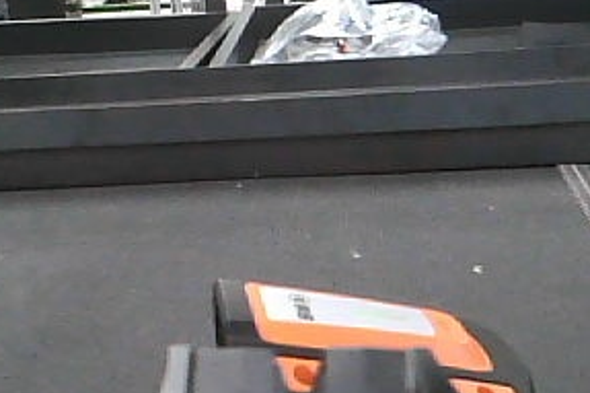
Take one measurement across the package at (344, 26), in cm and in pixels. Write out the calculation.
Physical span ≈ 26.0 cm
Edge pixels: (276, 31), (436, 21)
Apparent span = √((436 - 276)² + (31 - 21)²) = 160 px
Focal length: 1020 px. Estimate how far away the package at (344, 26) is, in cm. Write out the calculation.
Distance = focal length · physical span / apparent span = 1020 · 26.0 / 160 = 165.8 cm
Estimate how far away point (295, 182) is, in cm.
92.4
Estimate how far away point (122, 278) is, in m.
0.762
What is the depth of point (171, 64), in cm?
169.8
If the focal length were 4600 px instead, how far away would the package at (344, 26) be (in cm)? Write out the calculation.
Distance = focal length · physical span / apparent span = 4600 · 26.0 / 160 = 747.5 cm
